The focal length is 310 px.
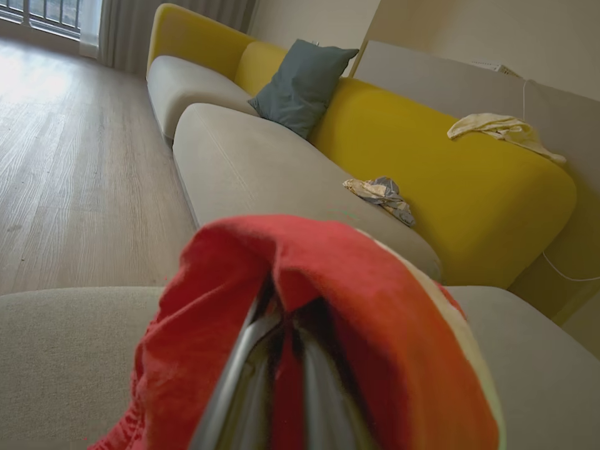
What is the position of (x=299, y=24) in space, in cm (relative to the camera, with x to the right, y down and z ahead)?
(-0.7, -150.1, 230.8)

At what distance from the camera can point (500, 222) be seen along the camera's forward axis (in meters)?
0.795

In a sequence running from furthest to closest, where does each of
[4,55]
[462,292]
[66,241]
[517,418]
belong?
[4,55] > [66,241] > [462,292] > [517,418]

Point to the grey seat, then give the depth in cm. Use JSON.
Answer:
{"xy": [12, 350], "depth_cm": 24.7}

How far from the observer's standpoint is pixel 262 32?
2.799 metres

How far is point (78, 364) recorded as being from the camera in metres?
0.253

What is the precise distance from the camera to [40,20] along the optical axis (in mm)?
2411

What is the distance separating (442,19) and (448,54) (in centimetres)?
21.5

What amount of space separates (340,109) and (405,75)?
0.358 meters

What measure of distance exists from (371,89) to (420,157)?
17.42 inches

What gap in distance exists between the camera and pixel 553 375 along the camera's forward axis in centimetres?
51.1

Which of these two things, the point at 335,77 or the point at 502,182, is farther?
the point at 335,77

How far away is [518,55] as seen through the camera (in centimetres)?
132.3

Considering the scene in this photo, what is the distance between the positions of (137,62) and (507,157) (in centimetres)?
305.2

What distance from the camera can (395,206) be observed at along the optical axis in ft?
2.838

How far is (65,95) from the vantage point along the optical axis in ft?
5.509

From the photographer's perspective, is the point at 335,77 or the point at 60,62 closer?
the point at 335,77

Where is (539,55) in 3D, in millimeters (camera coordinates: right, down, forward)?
(964, -684, 1259)
